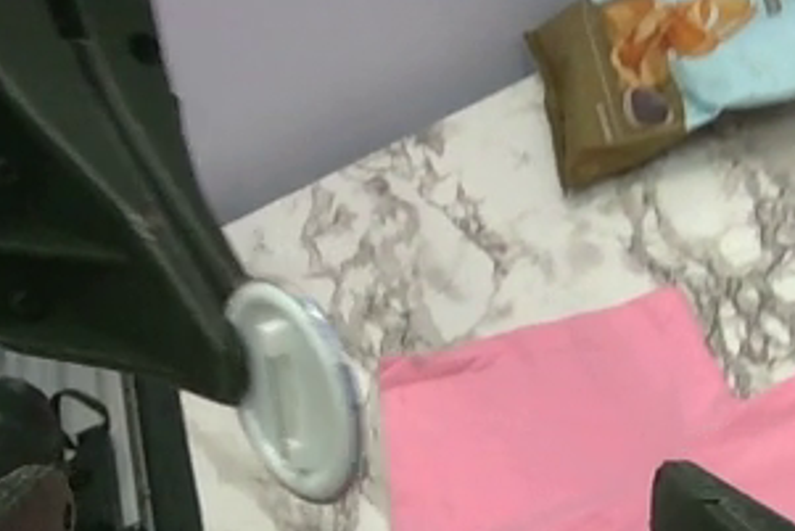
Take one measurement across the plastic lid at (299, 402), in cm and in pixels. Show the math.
Actual size ~ 3.8 cm
Edges: (283, 292), (313, 499)
Size in the image = sqrt((313 - 283)**2 + (499 - 292)**2) = 209 px
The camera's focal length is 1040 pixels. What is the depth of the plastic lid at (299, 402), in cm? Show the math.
Distance from the camera = focal length * actual size / size in the image = 1040 * 3.8 / 209 = 18.9 cm
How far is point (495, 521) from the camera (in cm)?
53.4
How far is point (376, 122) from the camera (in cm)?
80.5
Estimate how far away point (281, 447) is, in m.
0.192
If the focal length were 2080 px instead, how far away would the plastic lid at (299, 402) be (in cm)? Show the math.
Distance from the camera = focal length * actual size / size in the image = 2080 * 3.8 / 209 = 37.8 cm
